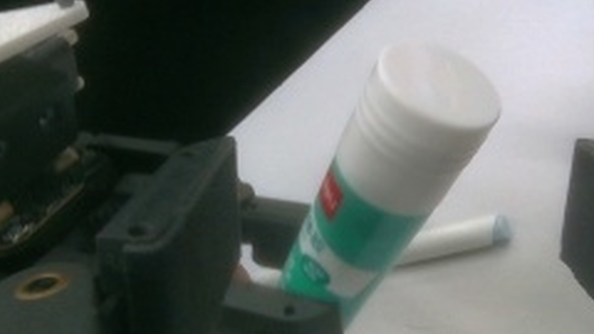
<question>Determine the physical width of the glue stick. Give it in inches. Format: JSON</question>
<answer>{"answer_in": 0.9}</answer>
